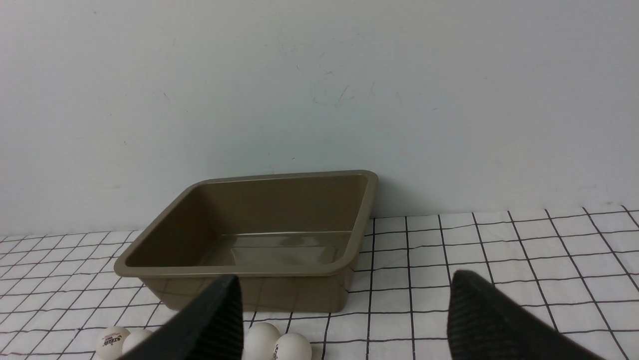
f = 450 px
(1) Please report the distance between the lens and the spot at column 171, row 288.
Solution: I'd say 56.1 cm.
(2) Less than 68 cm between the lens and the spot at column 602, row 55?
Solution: yes
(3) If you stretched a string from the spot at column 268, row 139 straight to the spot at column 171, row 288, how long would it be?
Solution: Around 25.1 cm, point to point.
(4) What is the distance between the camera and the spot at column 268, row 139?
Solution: I'd say 67.9 cm.
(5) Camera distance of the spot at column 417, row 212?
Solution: Approximately 69.3 cm.
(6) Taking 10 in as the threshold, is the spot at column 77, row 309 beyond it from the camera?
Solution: yes
